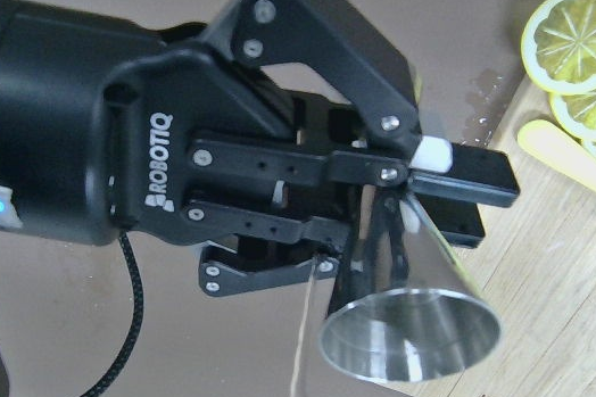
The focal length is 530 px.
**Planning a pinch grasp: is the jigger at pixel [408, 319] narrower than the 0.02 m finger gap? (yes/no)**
no

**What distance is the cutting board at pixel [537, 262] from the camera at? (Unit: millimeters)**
approx. 375 mm

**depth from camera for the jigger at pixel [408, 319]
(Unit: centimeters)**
approx. 16.1 cm

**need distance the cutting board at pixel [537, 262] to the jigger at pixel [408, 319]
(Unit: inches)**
approx. 10.5 in

